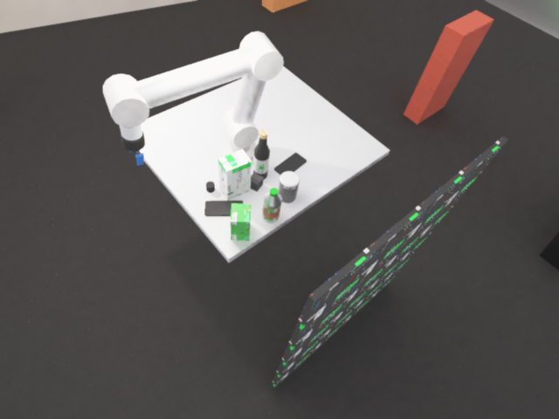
Is the bottle at <272, 206> farther from the camera than the spot at <290, 266>, or is it the other way around? -> spot at <290, 266>
Is the spot at <544, 390> farther from the camera than the cube at <256, 182>, or is it the other way around? -> spot at <544, 390>
Is the phone at <291, 164> farther from the camera than the spot at <385, 243>, or is it the other way around? -> phone at <291, 164>
Is the spot at <336, 287> farther from the camera than the spot at <265, 176>, or is it the other way around? -> spot at <265, 176>
Is the spot at <360, 361> farther from the camera than the spot at <168, 97>, or is it the other way around? -> spot at <360, 361>
